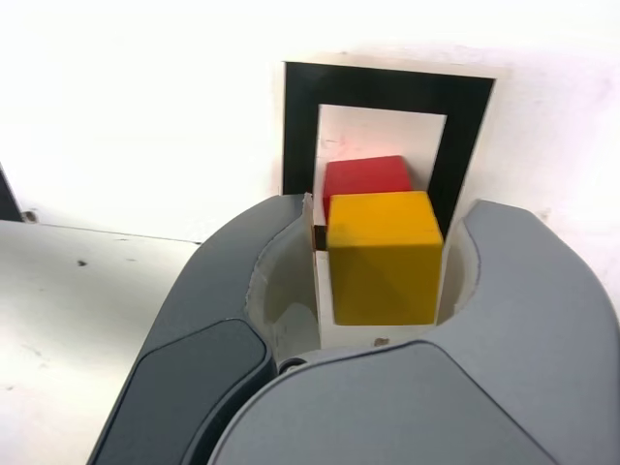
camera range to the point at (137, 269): 257 millimeters.
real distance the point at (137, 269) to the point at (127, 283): 17 millimeters.
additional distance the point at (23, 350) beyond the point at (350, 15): 157 millimeters.
